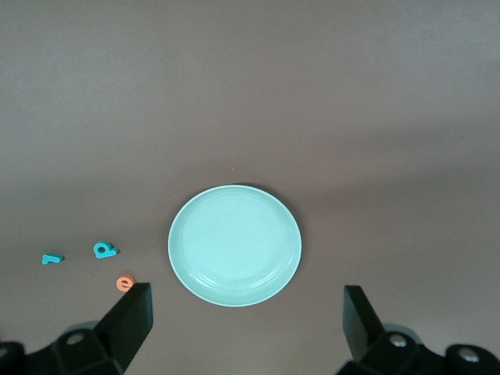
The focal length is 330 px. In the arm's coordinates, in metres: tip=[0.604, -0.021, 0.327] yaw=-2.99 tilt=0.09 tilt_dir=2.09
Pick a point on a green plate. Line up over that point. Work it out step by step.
Green plate: pixel (235, 246)
Going straight down, the gripper lands at: (254, 169)
Offset right in the image ≈ -0.035 m
Offset up in the image ≈ -0.122 m
Image right, in the arm's axes = (cos(yaw), sin(yaw)) = (cos(-2.99), sin(-2.99)) = (-0.989, -0.151)
Image up, in the arm's axes = (-sin(yaw), cos(yaw)) = (0.151, -0.989)
Move = offset right × image right + offset up × image up = -0.035 × (-0.989, -0.151) + (-0.122) × (0.151, -0.989) = (0.016, 0.126) m
New position = tip + move = (0.604, -0.021) + (0.016, 0.126) = (0.620, 0.105) m
Length of the move = √(0.016² + 0.126²) = 0.127 m
Already lined up (within 0.02 m)? 0.127 ≥ 0.02, so no
